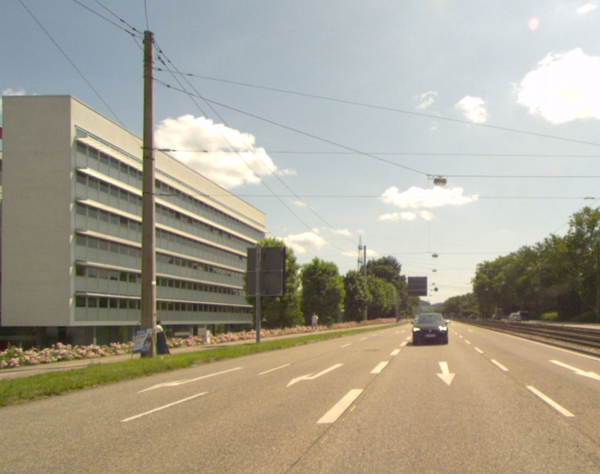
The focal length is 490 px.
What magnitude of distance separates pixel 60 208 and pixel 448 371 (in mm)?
56545

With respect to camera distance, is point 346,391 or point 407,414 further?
point 346,391

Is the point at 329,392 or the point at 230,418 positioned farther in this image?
the point at 329,392

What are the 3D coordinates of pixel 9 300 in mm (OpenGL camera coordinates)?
(-29587, -7512, -61516)

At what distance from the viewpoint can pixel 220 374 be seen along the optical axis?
1558 cm

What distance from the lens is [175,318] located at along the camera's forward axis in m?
78.5

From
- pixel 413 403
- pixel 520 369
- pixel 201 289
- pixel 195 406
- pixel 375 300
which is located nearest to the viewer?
pixel 413 403

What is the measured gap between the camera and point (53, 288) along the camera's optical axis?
2376 inches

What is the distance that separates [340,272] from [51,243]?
101 feet

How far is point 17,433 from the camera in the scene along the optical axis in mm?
8632

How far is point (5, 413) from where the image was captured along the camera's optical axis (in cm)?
1067

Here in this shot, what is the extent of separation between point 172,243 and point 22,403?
69.1m

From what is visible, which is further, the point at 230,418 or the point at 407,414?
the point at 230,418

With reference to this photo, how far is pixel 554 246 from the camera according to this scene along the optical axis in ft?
211

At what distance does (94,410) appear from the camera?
406 inches

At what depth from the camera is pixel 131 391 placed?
41.4ft

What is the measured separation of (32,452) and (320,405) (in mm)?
4137

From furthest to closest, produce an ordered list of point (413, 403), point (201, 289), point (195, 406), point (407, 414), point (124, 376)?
point (201, 289) → point (124, 376) → point (195, 406) → point (413, 403) → point (407, 414)

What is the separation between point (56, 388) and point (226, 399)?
434 cm

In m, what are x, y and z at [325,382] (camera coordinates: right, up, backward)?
(0.69, -3.63, -12.07)

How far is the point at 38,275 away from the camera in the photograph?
6103 cm

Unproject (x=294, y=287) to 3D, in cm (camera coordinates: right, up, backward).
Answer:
(-3, -423, -4189)

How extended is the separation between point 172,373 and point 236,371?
1866 millimetres
